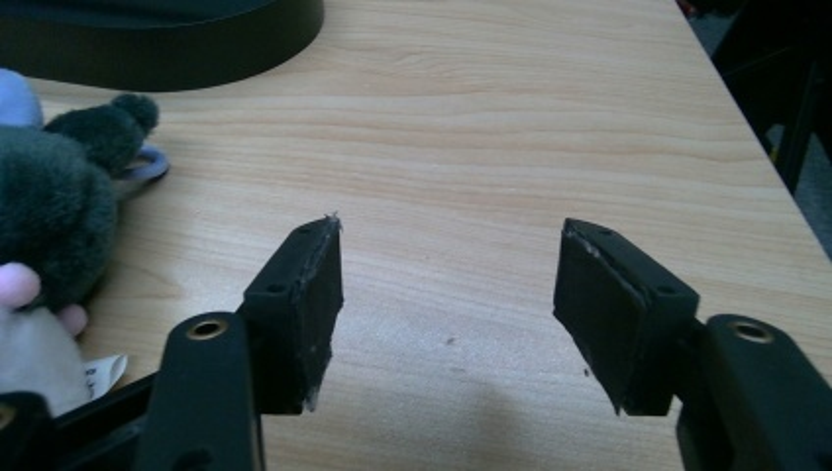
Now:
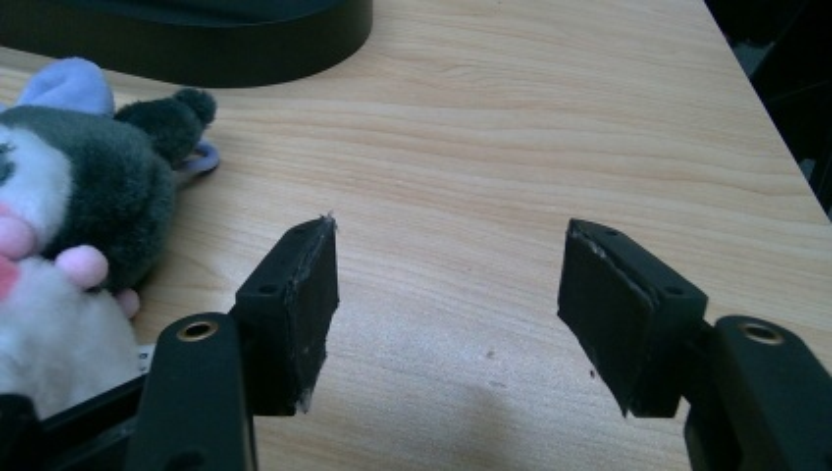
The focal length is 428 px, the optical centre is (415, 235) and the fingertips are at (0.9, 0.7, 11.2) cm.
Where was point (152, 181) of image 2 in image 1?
[86, 192]
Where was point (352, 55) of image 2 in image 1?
[304, 50]
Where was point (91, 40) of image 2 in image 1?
[14, 48]
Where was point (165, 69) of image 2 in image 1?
[102, 75]
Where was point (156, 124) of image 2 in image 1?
[90, 133]
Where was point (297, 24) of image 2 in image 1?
[241, 20]
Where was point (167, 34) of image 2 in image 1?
[101, 39]
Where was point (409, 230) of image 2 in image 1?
[366, 223]
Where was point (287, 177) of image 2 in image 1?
[240, 178]
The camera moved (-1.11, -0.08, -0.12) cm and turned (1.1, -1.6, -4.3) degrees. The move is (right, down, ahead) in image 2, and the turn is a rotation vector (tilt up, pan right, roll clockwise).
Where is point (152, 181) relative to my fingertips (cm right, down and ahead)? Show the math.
In image 1: (86, 192)
Lens distortion: small
Corrected for the turn = (86, 192) rotated by (-1.1, 1.6, 4.3) degrees = (109, 178)
Parallax in x = 109 - 152 = -43 px
Pixels from centre = 109 - 415 = -306 px
Depth = (focal length × move right - pixels from centre × move ahead) / parallax = (428 × (-1.11) - (-306) × (-0.12)) / (-43) = (-475.08 - 36.72) / (-43) = -511.8 / (-43) = 11.9 cm
Right of the camera = (x - centre x) × depth / focal length = (152 - 415) × 11.9 / 428 = -7.3 cm
Down from the camera = (y - centre y) × depth / focal length = (181 - 235) × 11.9 / 428 = -1.5 cm
Offset = (right, down, depth) - fingertips = (-7.3, -1.5, 11.9) - (0.9, 0.7, 11.2) = (-8.2, -2.2, 0.7) cm
Between the fingers? no
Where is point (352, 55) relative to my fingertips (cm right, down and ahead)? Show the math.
In image 1: (304, 50)
Lens distortion: small
Corrected for the turn = (304, 50) rotated by (-1.1, 1.6, 4.3) degrees = (331, 54)
Parallax in x = 331 - 352 = -21 px
Pixels from centre = 331 - 415 = -84 px
Depth = (focal length × move right - pixels from centre × move ahead) / parallax = (428 × (-1.11) - (-84) × (-0.12)) / (-21) = (-475.08 - 10.08) / (-21) = -485.16 / (-21) = 23.1 cm
Right of the camera = (x - centre x) × depth / focal length = (352 - 415) × 23.1 / 428 = -3.4 cm
Down from the camera = (y - centre y) × depth / focal length = (55 - 235) × 23.1 / 428 = -9.7 cm
Offset = (right, down, depth) - fingertips = (-3.4, -9.7, 23.1) - (0.9, 0.7, 11.2) = (-4.3, -10.4, 11.9) cm
Between the fingers? no
